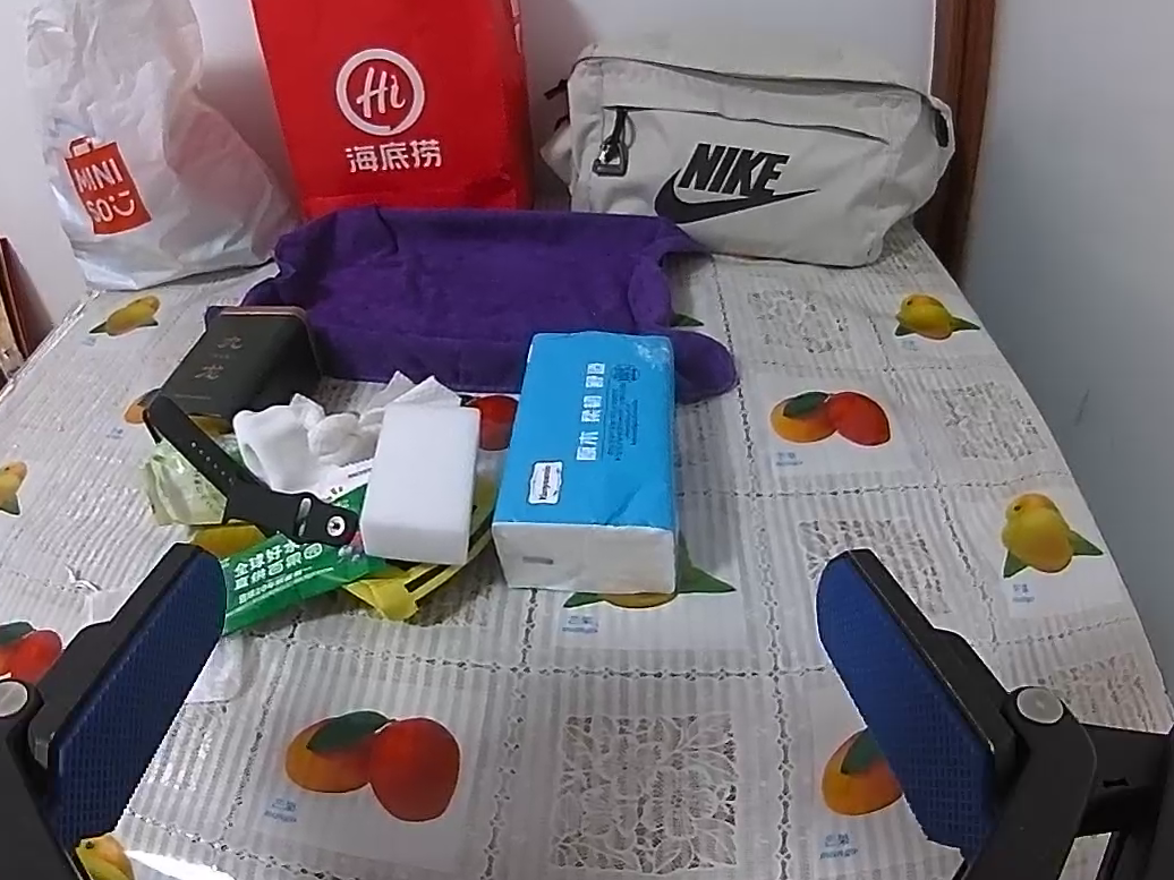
<question>If the blue tissue pack were used as a stand-in for the size of the beige NIKE pouch, would that overestimate or underestimate the size of the beige NIKE pouch?</question>
<answer>underestimate</answer>
<question>Which of the white sponge block at column 416, row 503 or the beige NIKE pouch sits with a smaller gap to the image's upper border?</question>
<answer>the beige NIKE pouch</answer>
<question>Is a leftward move in the image the correct choice for getting from the white sponge block at column 416, row 503 to the beige NIKE pouch?</question>
<answer>no</answer>
<question>Suppose a laser rangefinder on the camera measures both. Which reflection returns sooner, the beige NIKE pouch or the blue tissue pack?</question>
<answer>the blue tissue pack</answer>
<question>If the beige NIKE pouch and the blue tissue pack were each packed in a box cut exactly to size, which box would the blue tissue pack go into, the smaller box or the bigger box?</question>
<answer>the smaller box</answer>
<question>If a grayscale depth render shows close things white and distant things black, which would be blacker, the beige NIKE pouch or the blue tissue pack?</question>
<answer>the beige NIKE pouch</answer>
